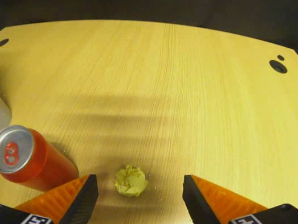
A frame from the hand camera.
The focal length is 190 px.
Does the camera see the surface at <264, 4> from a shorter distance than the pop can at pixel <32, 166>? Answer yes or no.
No
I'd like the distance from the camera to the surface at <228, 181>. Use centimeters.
Roughly 20.9 cm.
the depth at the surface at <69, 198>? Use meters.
Maybe 0.100 m.
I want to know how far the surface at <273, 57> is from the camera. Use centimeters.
Depth: 41.8 cm.
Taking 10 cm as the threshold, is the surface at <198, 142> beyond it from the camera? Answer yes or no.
Yes
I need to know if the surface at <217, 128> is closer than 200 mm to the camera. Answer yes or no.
No
